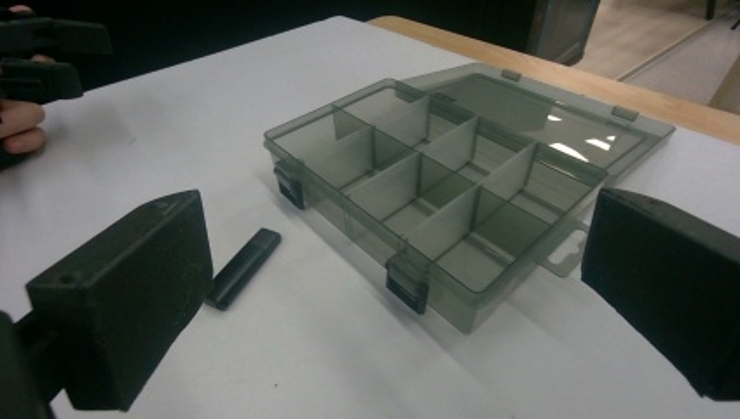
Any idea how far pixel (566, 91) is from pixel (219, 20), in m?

~0.649 m

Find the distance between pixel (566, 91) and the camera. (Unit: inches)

~14.2 in

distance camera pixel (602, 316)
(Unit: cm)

~20.2 cm

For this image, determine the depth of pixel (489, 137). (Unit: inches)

~11.1 in

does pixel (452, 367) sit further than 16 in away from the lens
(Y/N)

N

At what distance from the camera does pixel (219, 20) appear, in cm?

~72.2 cm

